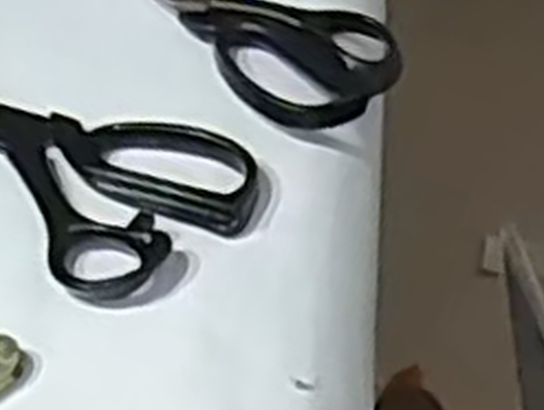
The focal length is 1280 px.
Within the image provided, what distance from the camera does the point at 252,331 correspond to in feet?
1.43

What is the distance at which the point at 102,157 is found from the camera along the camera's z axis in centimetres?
49.2

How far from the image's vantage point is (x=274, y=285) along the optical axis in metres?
0.45

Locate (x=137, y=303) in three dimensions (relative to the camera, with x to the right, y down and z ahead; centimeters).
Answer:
(-4.6, 3.4, 44.6)

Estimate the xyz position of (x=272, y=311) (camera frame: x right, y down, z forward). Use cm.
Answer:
(0.0, 3.7, 44.1)

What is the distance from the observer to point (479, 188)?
136.5 cm

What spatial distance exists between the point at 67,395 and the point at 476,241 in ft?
3.17

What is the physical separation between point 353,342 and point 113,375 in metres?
0.08

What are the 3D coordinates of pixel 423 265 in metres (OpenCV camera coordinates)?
(0.159, 0.063, 1.333)

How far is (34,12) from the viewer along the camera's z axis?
560 mm

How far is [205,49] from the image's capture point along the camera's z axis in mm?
523

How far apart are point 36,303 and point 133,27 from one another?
0.14 meters

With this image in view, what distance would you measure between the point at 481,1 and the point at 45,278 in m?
1.26

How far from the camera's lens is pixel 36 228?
0.47 meters

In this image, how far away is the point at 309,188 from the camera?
0.48m

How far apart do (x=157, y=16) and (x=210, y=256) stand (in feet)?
0.44

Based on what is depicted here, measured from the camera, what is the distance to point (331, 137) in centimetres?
49.3

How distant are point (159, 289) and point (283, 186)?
0.06 meters
